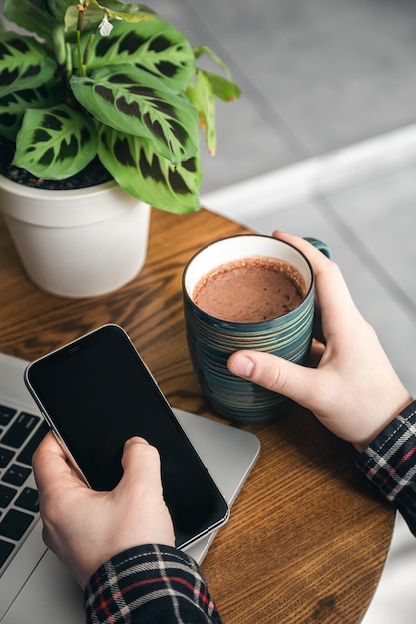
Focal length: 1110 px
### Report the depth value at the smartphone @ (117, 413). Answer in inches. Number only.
27.6

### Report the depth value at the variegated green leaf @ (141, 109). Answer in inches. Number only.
28.1

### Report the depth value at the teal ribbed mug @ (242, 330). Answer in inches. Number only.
26.6

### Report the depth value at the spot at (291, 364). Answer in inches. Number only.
27.4

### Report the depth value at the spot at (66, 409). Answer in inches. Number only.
27.4

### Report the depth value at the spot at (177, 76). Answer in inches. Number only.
30.2

